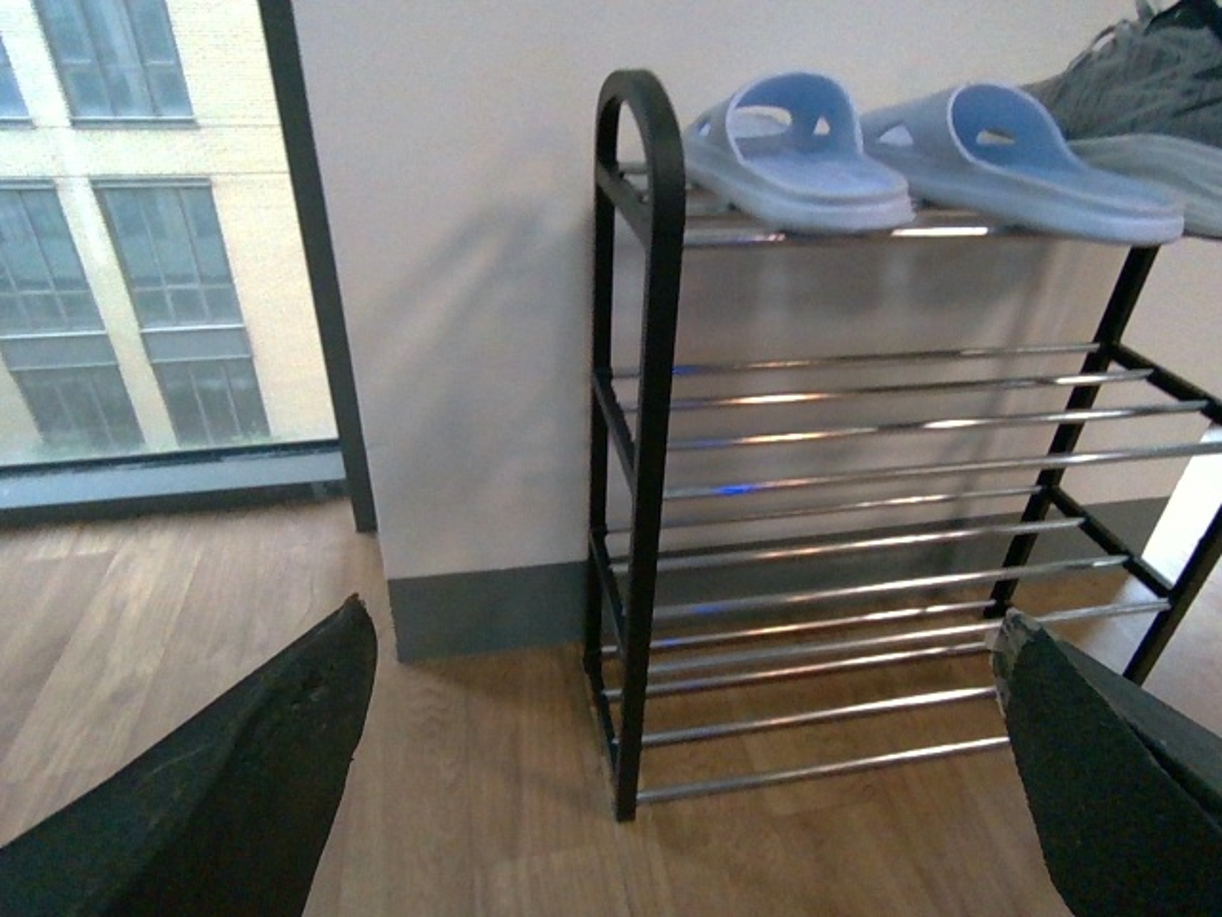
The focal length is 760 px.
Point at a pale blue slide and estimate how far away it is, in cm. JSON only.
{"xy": [795, 151], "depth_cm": 43.6}
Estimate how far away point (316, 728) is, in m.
0.08
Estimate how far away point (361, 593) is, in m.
0.89
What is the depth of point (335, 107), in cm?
51.0
